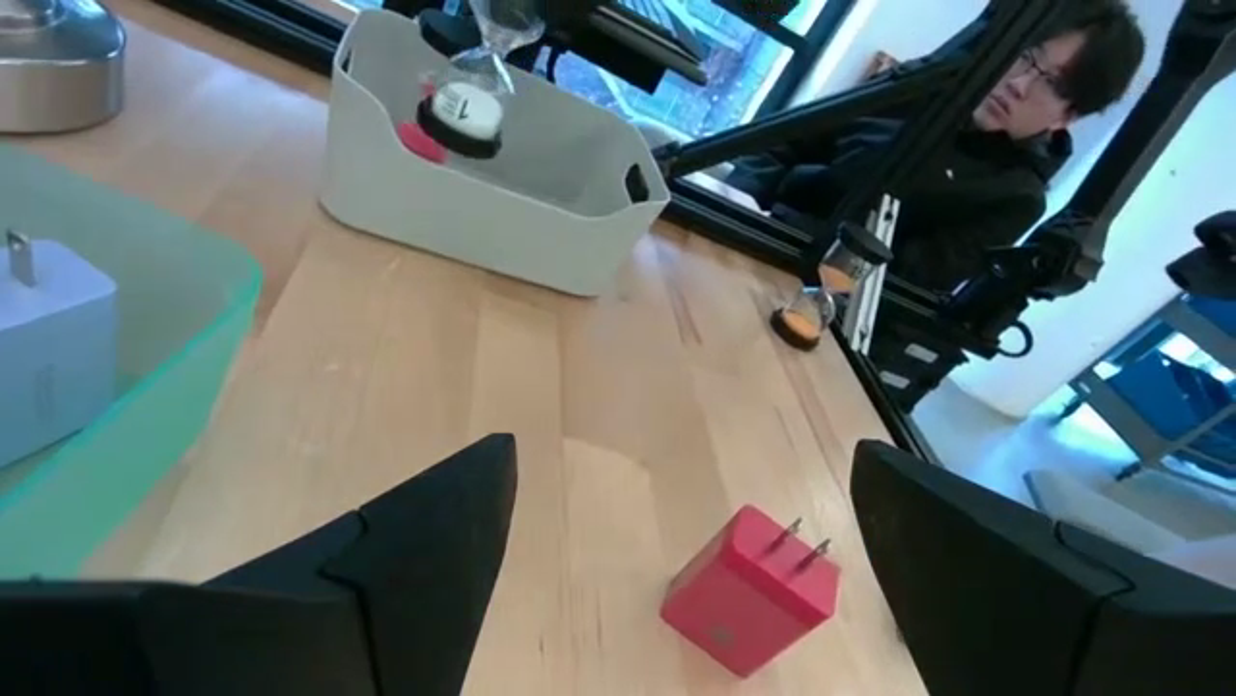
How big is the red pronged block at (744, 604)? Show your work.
Actual size ≈ 6.2 cm
Edge pixels: (702, 649), (805, 541)
Size in the image = √((805 − 702)² + (649 − 541)²) = 149 px
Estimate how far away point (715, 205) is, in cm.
62.5
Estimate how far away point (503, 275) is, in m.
0.39
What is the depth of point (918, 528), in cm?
8.5
